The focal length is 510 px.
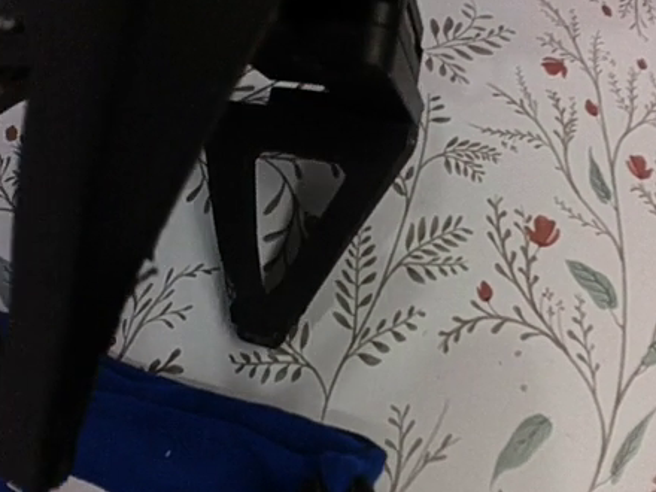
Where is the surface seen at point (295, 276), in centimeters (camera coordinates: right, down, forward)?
(-0.9, 0.9, 14.8)

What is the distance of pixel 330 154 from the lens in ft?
0.47

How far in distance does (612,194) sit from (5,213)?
244mm

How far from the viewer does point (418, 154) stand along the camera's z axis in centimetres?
18.3

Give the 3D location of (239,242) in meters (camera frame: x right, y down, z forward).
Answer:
(-0.027, -0.001, 0.152)

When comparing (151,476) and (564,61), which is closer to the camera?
(151,476)

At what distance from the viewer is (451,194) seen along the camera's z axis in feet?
0.58

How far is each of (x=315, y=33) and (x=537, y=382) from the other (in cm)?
12.4

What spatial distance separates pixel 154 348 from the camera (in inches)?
6.33

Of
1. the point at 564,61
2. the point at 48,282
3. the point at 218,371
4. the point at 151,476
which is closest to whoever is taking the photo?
the point at 48,282

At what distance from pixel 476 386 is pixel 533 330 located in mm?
27

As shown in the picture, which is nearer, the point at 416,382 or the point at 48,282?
the point at 48,282

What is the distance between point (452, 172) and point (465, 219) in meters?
0.02

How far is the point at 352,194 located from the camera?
143 mm

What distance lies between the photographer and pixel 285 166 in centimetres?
18.4

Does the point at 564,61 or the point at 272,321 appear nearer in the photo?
the point at 272,321

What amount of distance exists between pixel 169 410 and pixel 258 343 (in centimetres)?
3.5

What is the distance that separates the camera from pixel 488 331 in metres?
0.16

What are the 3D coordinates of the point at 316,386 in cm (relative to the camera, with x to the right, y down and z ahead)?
(-0.4, 4.4, 15.4)

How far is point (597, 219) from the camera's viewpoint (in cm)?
17.0

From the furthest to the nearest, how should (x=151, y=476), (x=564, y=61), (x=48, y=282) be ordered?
(x=564, y=61), (x=151, y=476), (x=48, y=282)

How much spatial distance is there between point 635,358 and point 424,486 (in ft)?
0.28

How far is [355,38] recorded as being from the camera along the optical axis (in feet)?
0.31
